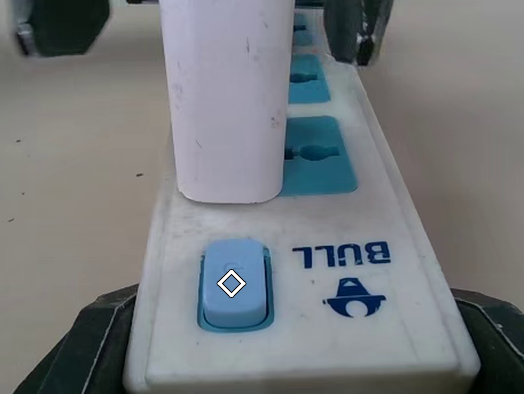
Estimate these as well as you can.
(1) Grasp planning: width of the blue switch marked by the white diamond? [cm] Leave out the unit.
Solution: 1.2
